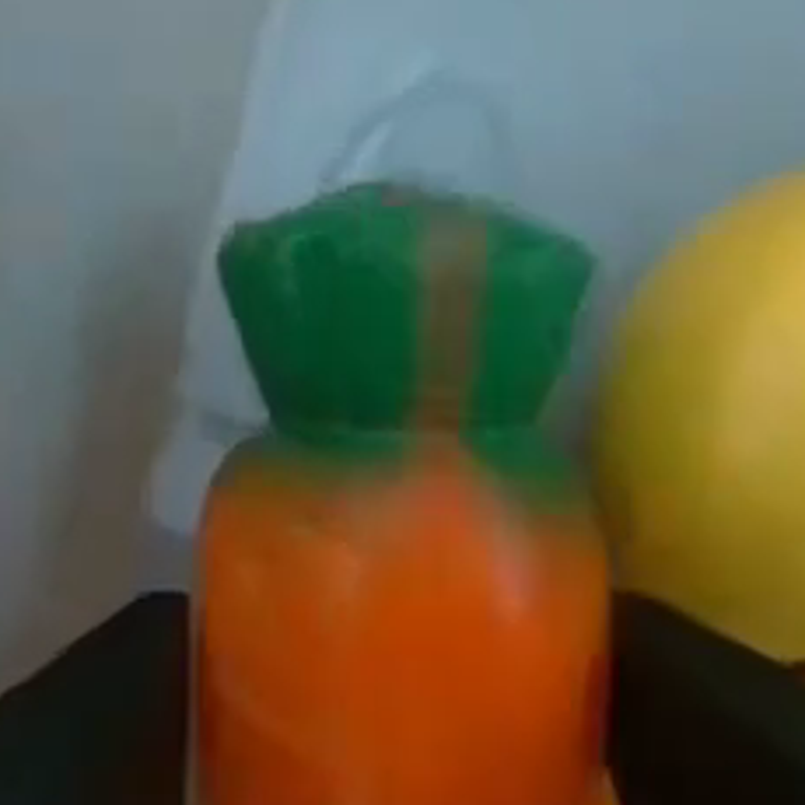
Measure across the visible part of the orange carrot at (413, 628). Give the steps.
True span ≈ 3.3 cm
Edge pixels: (201, 628), (603, 628)
Span in the image = 603 - 201 = 402 px
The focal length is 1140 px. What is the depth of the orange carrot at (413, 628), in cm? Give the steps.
Depth = focal length * true span / span in the image = 1140 * 3.3 / 402 = 9.4 cm
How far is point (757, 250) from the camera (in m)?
0.106
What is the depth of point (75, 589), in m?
0.141
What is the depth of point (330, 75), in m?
0.136
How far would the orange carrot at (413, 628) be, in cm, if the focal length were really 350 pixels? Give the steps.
Depth = focal length * true span / span in the image = 350 * 3.3 / 402 = 2.9 cm
